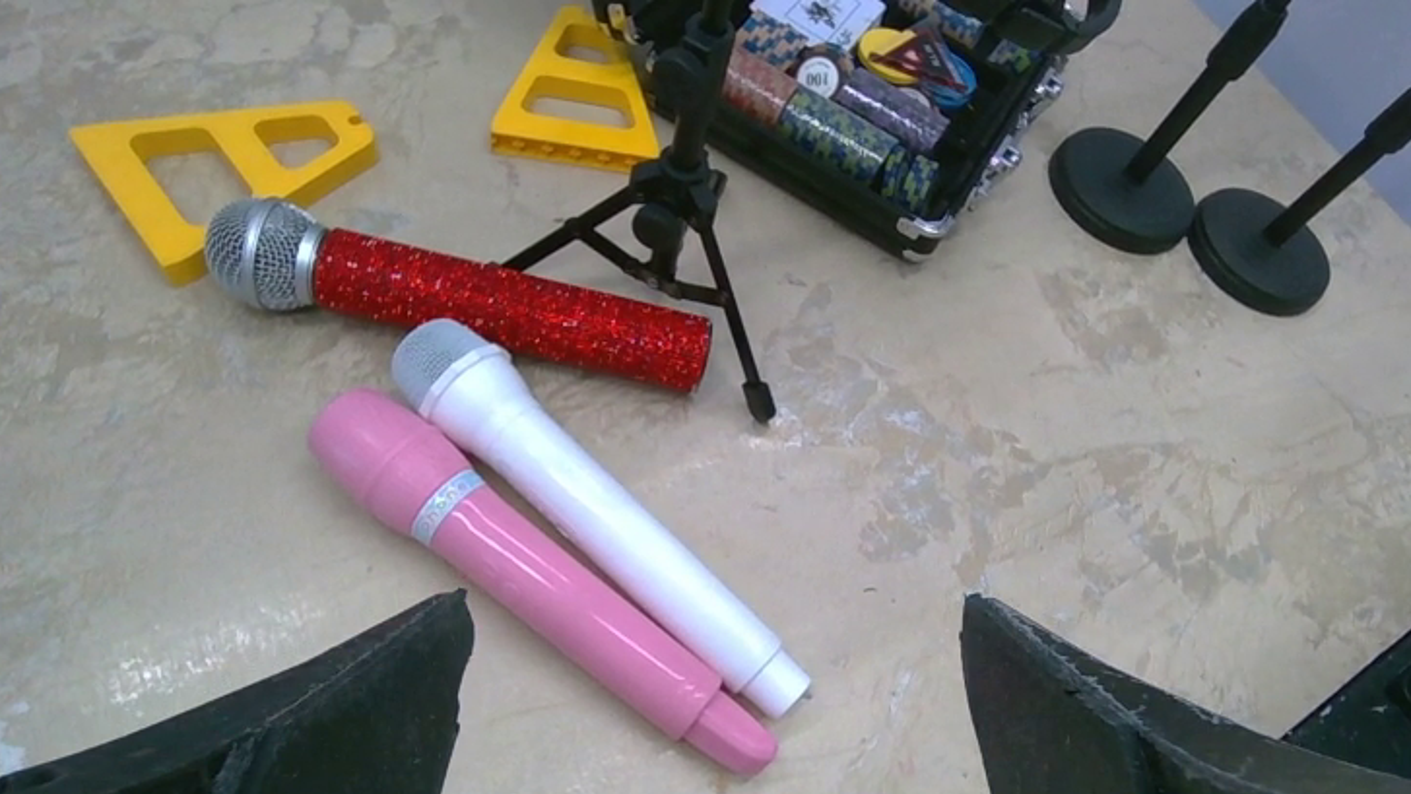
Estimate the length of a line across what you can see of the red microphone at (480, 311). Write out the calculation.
Physical size ≈ 22.5 cm
Endpoints: (207, 236), (701, 373)
Size in pixels = √((701 - 207)² + (373 - 236)²) = 513 px
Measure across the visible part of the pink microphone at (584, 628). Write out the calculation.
Physical size ≈ 23.0 cm
Endpoints: (329, 406), (750, 773)
Size in pixels = √((750 - 329)² + (773 - 406)²) = 559 px
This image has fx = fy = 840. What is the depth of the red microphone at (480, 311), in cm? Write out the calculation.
Distance = focal length · physical size / size in pixels = 840 · 22.5 / 513 = 36.8 cm
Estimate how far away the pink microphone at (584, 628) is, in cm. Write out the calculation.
Distance = focal length · physical size / size in pixels = 840 · 23.0 / 559 = 34.6 cm
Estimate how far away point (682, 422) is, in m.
0.43
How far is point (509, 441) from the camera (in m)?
0.36
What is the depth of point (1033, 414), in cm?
48.8
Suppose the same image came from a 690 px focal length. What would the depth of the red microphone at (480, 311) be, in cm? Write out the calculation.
Distance = focal length · physical size / size in pixels = 690 · 22.5 / 513 = 30.3 cm
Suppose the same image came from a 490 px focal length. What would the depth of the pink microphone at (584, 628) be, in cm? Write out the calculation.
Distance = focal length · physical size / size in pixels = 490 · 23.0 / 559 = 20.2 cm
